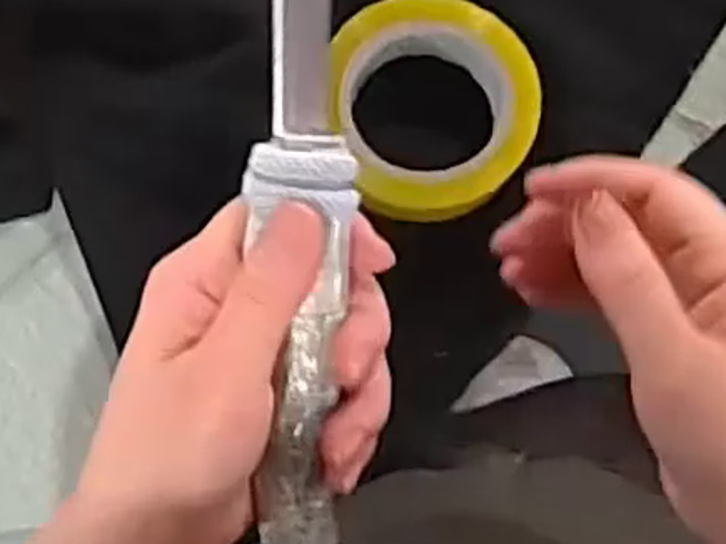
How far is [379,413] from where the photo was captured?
0.317 metres

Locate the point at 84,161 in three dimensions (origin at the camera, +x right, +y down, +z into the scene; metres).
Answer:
(-0.148, -0.059, 0.557)

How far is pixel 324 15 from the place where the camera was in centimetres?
28.2

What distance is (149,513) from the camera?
0.959 feet

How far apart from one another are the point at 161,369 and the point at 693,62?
388 mm

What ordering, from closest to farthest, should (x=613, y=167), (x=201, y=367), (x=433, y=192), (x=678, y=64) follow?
1. (x=201, y=367)
2. (x=613, y=167)
3. (x=433, y=192)
4. (x=678, y=64)

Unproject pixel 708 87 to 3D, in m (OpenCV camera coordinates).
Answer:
(0.182, -0.098, 0.570)

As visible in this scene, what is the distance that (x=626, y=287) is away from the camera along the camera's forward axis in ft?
1.008

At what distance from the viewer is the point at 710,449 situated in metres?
0.306

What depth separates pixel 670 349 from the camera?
1.003 feet

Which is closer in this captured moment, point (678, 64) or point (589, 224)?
point (589, 224)

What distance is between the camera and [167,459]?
0.951 ft

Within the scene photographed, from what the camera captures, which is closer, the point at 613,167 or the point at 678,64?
the point at 613,167

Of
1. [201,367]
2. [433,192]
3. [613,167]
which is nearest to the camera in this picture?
[201,367]

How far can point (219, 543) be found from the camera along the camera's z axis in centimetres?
31.8

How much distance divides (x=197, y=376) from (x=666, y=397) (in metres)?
0.131

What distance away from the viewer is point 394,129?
1.920 ft

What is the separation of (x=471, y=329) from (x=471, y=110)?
0.119 m

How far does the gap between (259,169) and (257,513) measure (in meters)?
0.106

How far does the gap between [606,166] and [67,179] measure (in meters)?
0.328

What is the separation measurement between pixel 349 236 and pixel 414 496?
211 mm

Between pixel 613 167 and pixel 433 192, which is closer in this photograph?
pixel 613 167

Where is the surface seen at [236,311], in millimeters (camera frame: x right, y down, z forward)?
(-34, 10, 286)
